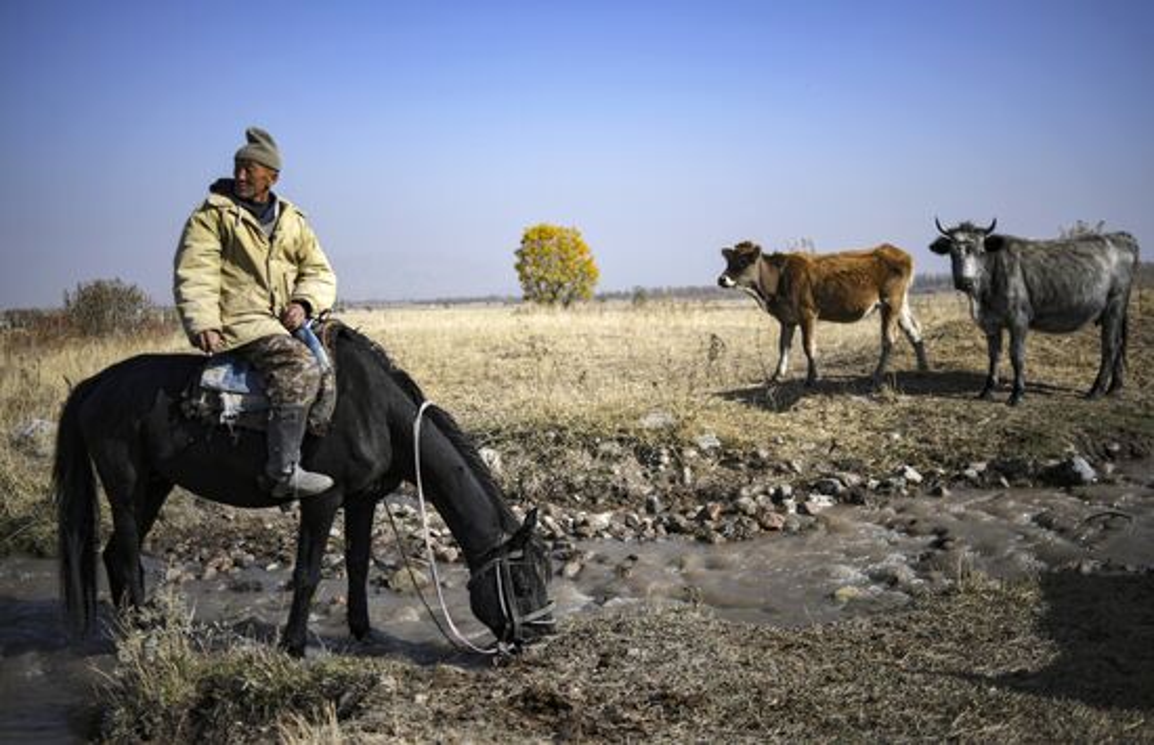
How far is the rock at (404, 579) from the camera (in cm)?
651.0
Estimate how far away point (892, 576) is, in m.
6.395
